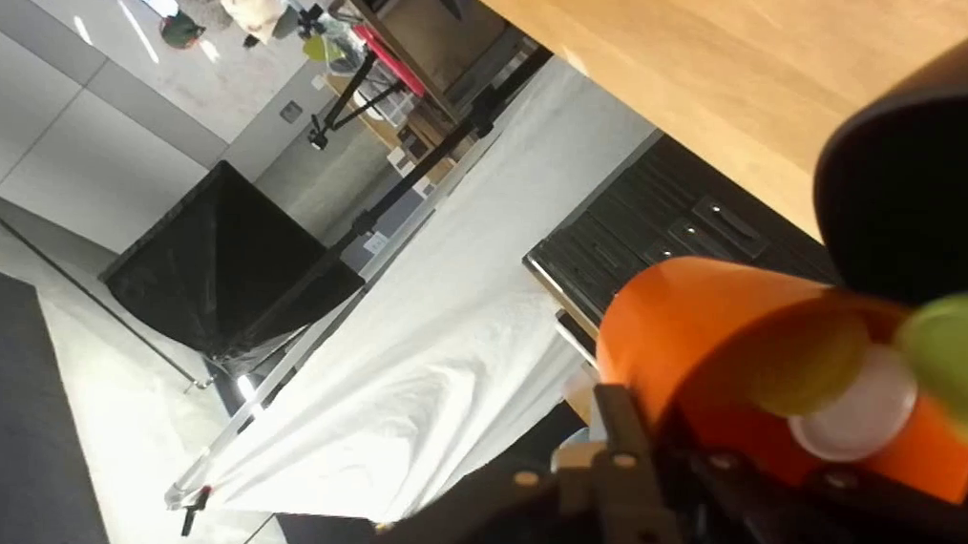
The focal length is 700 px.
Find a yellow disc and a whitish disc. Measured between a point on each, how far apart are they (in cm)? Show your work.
Yellow disc: pixel (810, 368), depth: about 15.9 cm
Whitish disc: pixel (858, 410), depth: about 16.0 cm
Gap in the image plane: about 1.5 cm
Depth gap = 16.0 - 15.9 = 0.1 cm
Straight-line distance = sqrt(gap in the image plane^2 + depth gap^2) = sqrt(1.5^2 + 0.1^2) = 1.5 cm
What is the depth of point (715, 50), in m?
0.303
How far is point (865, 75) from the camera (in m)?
0.232
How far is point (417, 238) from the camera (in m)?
2.231
